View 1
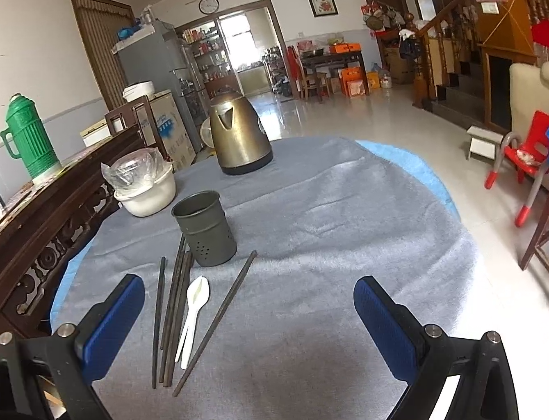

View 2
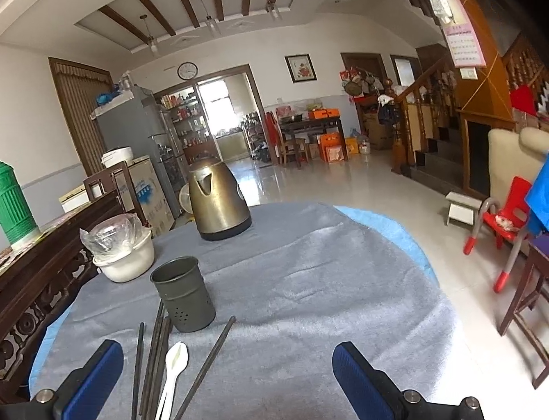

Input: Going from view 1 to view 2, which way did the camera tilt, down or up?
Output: Up
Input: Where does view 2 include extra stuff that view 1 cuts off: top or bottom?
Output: Top
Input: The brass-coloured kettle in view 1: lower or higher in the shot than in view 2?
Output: Higher
